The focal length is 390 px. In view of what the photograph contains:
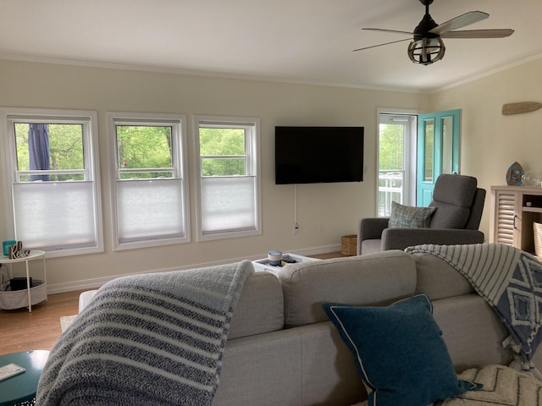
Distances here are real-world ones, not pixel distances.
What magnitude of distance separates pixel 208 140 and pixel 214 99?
481mm

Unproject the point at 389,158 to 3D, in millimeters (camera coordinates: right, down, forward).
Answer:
(1837, -691, 6129)

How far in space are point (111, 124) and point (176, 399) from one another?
11.6 feet

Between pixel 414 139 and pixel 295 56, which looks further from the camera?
pixel 414 139

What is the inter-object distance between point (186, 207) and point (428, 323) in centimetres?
347

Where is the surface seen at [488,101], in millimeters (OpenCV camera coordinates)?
(2906, -1354, 5273)

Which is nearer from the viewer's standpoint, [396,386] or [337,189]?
[396,386]

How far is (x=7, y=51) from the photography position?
11.4ft

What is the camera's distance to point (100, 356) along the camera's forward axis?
3.39 feet

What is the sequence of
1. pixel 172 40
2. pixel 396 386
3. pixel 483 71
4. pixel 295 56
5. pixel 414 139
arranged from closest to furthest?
pixel 396 386, pixel 172 40, pixel 295 56, pixel 483 71, pixel 414 139

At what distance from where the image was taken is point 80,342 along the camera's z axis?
3.51 ft

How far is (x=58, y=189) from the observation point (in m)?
3.89

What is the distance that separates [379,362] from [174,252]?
354 centimetres

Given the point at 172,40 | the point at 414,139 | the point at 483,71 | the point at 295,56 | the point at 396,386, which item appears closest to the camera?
the point at 396,386

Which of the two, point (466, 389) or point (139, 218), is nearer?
point (466, 389)

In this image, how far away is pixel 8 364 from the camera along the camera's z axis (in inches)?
63.6

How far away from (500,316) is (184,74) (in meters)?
3.83

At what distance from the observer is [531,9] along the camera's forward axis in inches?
133

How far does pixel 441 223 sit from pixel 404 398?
8.82 feet

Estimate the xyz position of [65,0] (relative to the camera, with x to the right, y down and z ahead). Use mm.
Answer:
(-1410, -1393, 2707)

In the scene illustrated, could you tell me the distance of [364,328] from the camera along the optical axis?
1271 millimetres

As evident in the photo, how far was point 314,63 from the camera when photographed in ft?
14.6

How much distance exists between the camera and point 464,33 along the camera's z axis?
9.28 feet
